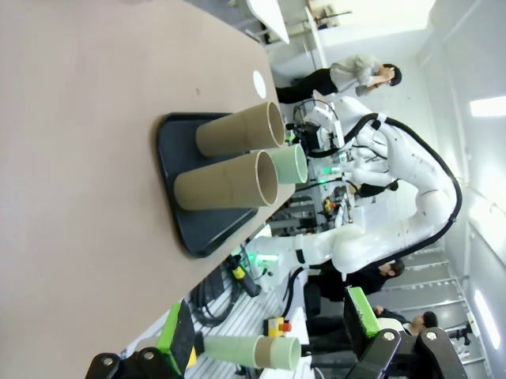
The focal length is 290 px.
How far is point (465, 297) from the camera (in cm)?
309.9
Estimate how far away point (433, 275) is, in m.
3.742
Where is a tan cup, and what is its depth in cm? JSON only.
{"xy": [255, 128], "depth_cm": 48.2}
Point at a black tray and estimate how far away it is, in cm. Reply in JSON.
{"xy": [204, 229], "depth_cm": 53.7}
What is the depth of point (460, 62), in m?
2.751
